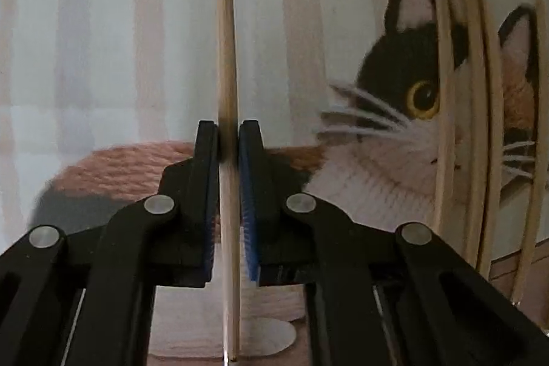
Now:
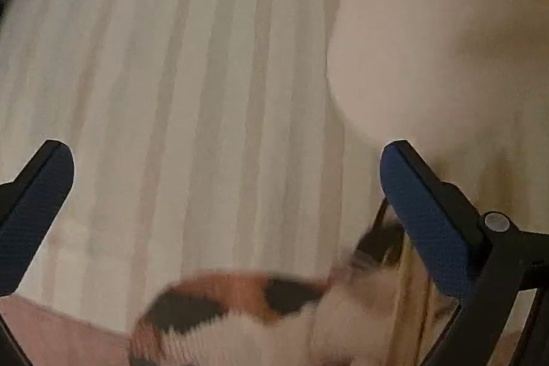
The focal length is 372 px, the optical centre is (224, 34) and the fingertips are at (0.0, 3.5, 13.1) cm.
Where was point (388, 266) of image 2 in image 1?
[418, 117]
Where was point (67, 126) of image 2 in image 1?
out of view
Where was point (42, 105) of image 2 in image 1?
out of view
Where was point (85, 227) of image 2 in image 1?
out of view
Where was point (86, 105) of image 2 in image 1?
out of view
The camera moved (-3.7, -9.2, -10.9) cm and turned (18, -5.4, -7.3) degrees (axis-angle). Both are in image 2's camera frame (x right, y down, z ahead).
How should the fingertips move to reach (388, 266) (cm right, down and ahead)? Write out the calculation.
Match in image 1: (418, 117)
Lens distortion: too large to triangulate
Depth by eye ≈ 22.4 cm
Right of the camera ≈ 12.5 cm
Down from the camera ≈ 17.8 cm
From the fingertips = (right, down, depth) − fingertips = (12.5, 17.8, 22.4) − (0.0, 3.5, 13.1) = (12.5, 14.3, 9.3) cm
Is that point where the fingertips would close? no
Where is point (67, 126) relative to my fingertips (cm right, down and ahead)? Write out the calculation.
Match in image 1: out of view, so can't triangulate
Depth by eye ≈ 31.6 cm
Right of the camera ≈ -14.6 cm
Down from the camera ≈ 8.5 cm
From the fingertips = (right, down, depth) − fingertips = (-14.6, 8.5, 31.6) − (0.0, 3.5, 13.1) = (-14.6, 5.0, 18.5) cm
Is that point where the fingertips would close? no
